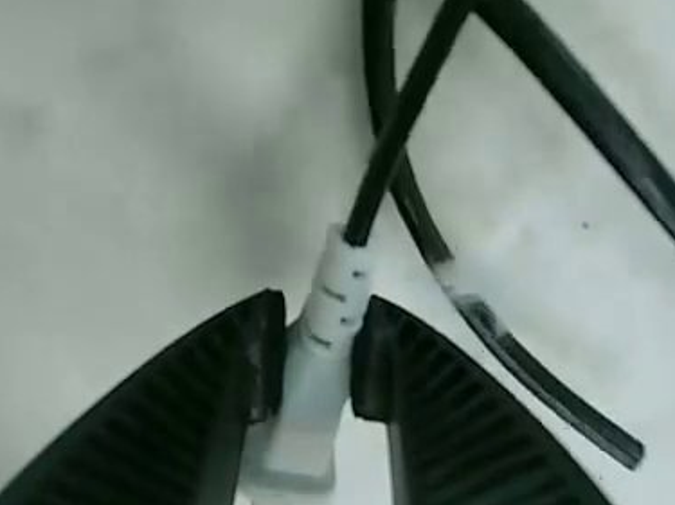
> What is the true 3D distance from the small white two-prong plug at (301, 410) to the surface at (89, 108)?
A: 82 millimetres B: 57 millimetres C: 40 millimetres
B
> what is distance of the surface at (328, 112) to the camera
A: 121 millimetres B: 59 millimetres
A
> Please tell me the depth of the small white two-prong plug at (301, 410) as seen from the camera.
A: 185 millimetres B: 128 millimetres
B
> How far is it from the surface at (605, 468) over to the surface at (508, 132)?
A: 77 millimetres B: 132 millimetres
A
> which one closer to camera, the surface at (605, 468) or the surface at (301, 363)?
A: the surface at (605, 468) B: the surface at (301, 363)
B
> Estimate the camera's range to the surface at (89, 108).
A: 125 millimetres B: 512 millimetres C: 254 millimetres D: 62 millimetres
A
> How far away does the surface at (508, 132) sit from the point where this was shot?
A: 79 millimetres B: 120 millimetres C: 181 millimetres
B
